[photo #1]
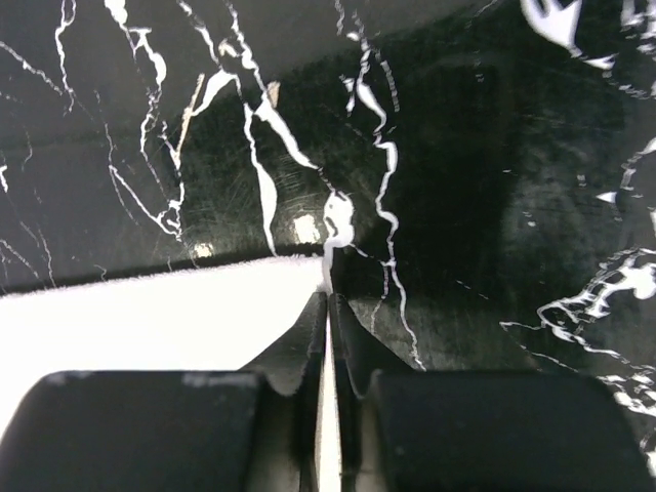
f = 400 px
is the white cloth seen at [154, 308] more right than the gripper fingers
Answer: no
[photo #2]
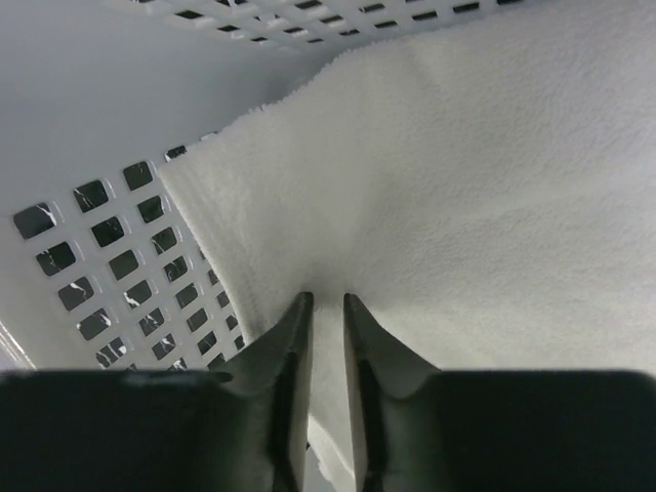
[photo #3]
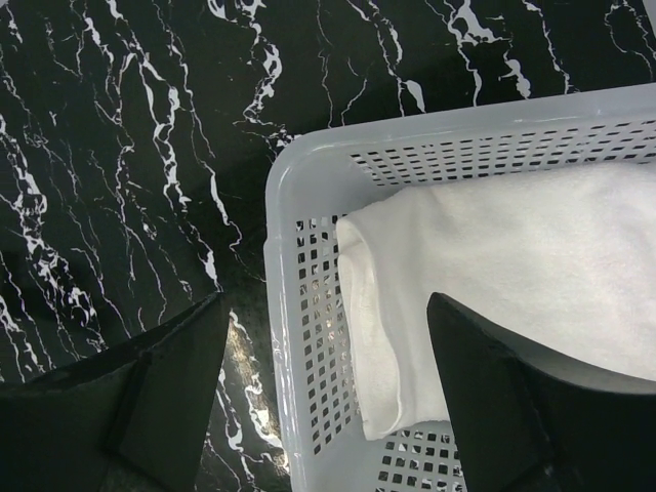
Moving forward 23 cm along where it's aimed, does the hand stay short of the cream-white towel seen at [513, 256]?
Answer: no
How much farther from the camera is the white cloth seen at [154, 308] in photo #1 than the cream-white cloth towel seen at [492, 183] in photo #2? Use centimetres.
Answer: 7 cm
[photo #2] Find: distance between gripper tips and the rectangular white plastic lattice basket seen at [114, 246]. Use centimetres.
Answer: 7 cm
